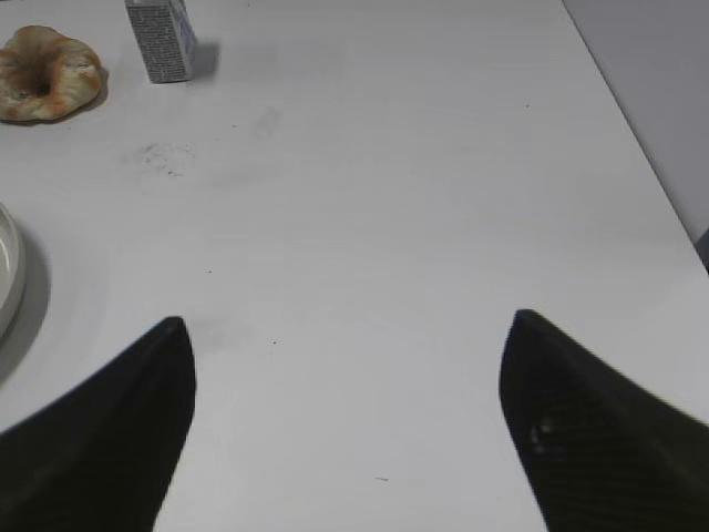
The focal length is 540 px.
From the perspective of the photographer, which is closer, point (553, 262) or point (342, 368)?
point (342, 368)

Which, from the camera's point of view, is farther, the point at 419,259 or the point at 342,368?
the point at 419,259

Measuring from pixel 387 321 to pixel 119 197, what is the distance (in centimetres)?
24.6

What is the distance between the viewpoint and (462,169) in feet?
1.507

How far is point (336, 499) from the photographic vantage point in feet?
1.021

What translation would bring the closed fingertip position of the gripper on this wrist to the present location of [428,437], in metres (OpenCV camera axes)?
(0.044, 0.090, 0.209)

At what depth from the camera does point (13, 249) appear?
0.401 metres

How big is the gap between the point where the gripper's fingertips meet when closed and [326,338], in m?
0.253

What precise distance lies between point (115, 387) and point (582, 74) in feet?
1.786

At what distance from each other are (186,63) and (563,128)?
354mm

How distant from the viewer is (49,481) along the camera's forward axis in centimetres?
6.5

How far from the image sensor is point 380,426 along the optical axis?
33.4cm

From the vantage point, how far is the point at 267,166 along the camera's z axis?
0.466m

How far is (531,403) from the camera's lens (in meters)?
0.106

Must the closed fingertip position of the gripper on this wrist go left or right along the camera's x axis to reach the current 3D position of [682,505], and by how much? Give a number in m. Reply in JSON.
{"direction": "right", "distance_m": 0.038}

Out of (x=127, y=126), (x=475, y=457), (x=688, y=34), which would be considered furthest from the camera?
(x=127, y=126)

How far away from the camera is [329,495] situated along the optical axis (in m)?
0.313

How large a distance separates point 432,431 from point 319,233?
171 millimetres

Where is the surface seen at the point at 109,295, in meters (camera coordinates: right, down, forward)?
(-0.179, 0.036, 0.395)

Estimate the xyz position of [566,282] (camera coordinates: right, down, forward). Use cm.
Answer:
(15.1, 2.6, 39.2)

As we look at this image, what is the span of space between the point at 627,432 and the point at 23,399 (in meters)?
0.379

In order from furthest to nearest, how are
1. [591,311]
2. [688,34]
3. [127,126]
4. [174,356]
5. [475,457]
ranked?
[127,126] → [688,34] → [591,311] → [475,457] → [174,356]

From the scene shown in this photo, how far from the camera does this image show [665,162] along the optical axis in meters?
0.456

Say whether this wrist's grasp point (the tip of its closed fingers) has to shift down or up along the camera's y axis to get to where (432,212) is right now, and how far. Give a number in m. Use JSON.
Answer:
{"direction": "up", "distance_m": 0.052}

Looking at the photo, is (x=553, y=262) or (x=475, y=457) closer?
(x=475, y=457)

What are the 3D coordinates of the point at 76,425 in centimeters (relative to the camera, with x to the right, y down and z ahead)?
(-4.0, 2.6, 7.8)

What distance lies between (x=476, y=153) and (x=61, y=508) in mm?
441
